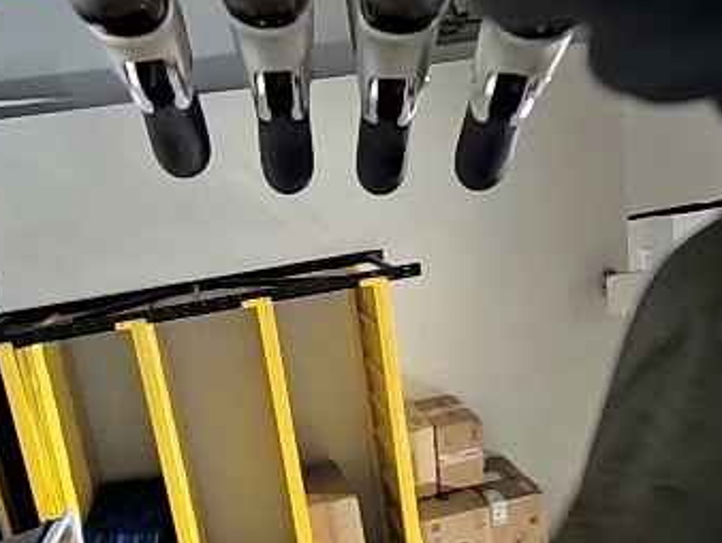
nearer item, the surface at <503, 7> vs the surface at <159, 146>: surface at <503, 7>
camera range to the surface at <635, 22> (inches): 3
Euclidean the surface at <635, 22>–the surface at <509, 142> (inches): 3
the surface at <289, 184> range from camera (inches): 7
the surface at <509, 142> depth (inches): 6
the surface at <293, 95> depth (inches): 6
